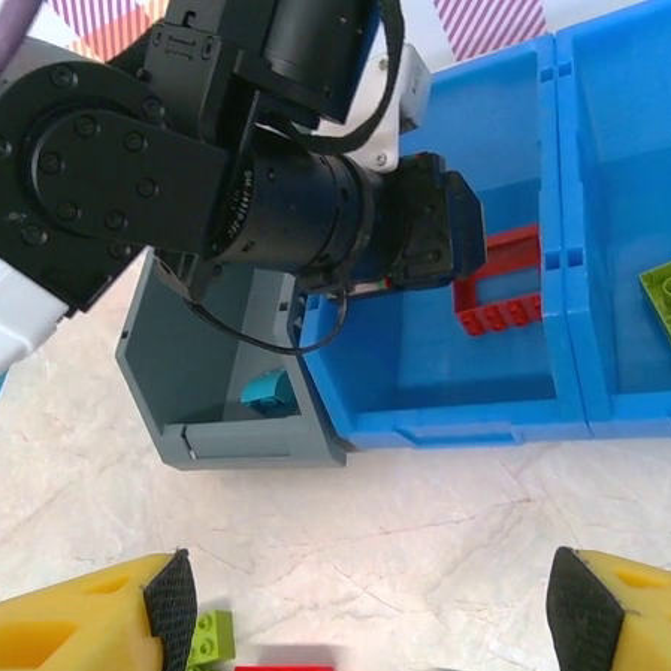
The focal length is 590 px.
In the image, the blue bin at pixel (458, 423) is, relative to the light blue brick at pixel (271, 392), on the right.
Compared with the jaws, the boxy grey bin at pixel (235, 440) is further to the left in the image.
